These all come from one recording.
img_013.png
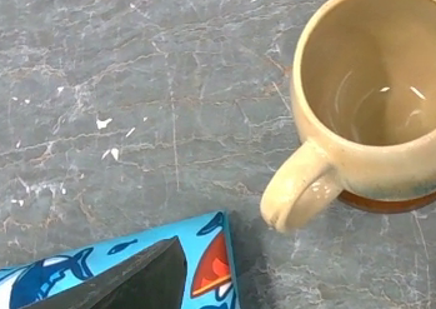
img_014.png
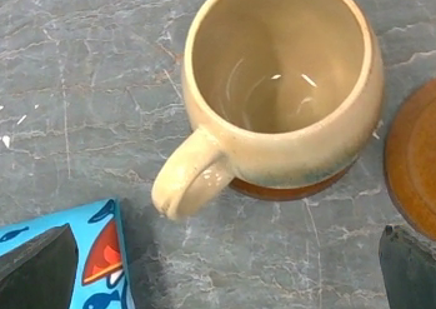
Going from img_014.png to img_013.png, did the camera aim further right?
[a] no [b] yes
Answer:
a
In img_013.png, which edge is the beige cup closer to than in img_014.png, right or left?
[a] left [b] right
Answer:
b
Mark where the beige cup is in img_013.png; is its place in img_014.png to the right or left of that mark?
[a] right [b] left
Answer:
b
